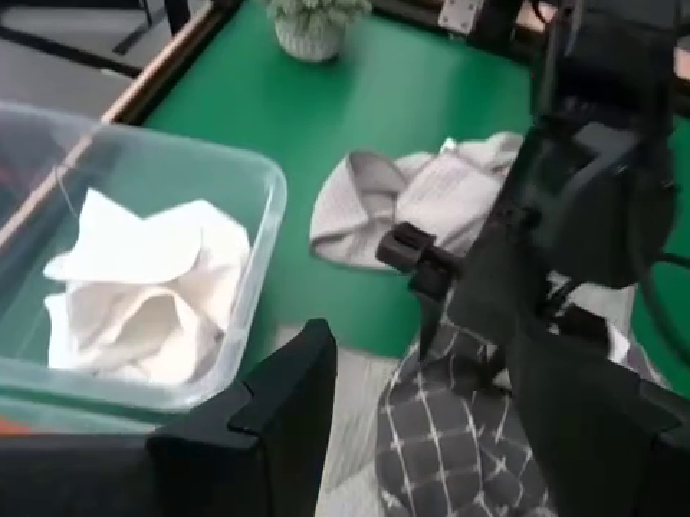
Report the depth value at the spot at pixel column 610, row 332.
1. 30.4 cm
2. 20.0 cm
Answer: 1
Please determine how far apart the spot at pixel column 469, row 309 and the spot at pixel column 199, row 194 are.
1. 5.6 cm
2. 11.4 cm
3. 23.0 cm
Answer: 3
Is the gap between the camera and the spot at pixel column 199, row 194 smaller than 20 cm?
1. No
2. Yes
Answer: 1
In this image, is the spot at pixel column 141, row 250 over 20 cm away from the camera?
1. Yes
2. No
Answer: 1
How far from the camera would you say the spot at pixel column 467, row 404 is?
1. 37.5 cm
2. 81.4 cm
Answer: 1
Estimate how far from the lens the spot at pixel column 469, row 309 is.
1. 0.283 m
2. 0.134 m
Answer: 1
